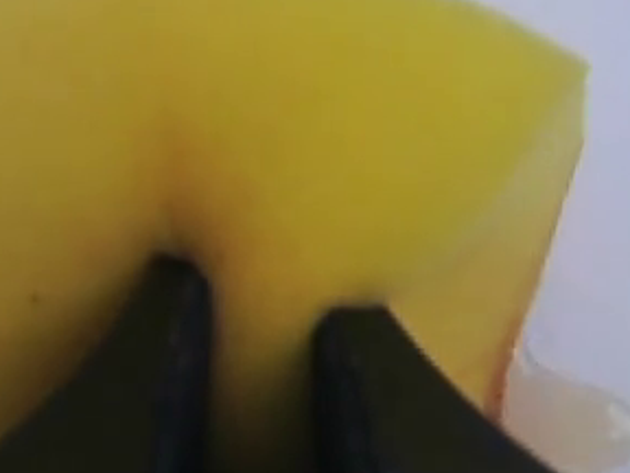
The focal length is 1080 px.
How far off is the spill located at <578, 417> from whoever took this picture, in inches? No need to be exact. 6 inches or so.
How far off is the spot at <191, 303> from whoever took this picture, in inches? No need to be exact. 4 inches or so.
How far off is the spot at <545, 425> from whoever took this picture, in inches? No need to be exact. 6 inches or so.
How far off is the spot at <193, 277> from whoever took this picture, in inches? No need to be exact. 4 inches or so.
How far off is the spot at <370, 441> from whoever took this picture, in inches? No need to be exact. 3 inches or so.
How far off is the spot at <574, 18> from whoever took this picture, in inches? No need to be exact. 6 inches or so.
